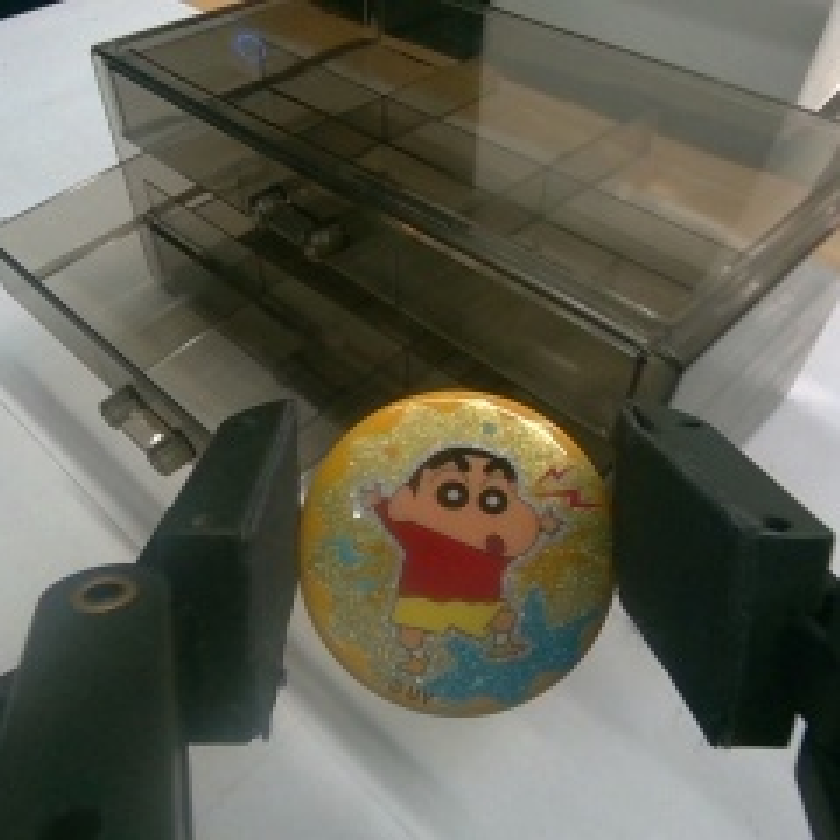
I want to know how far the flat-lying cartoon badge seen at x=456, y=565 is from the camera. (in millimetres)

85 mm

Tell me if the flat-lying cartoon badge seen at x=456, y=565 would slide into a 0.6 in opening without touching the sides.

Nope

